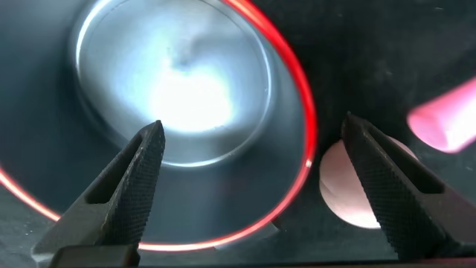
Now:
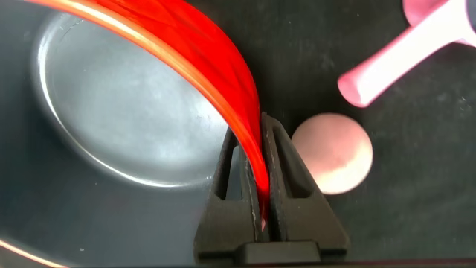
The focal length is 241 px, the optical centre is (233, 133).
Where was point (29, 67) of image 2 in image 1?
out of view
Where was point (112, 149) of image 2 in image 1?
hidden
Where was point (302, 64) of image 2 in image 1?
[348, 71]
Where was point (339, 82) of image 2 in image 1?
[412, 115]
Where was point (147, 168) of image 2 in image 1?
hidden
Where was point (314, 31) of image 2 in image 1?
[373, 29]
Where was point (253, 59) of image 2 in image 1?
hidden
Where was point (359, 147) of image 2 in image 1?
hidden
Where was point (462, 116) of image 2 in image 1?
out of view
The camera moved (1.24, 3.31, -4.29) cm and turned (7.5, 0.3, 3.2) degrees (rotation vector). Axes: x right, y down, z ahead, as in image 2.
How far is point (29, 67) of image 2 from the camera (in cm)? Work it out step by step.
Match in image 1: out of view, so can't triangulate
Depth by eye: about 12.5 cm
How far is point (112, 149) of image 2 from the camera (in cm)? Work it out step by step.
Match in image 1: hidden, so can't triangulate
Depth by eye: about 15.5 cm
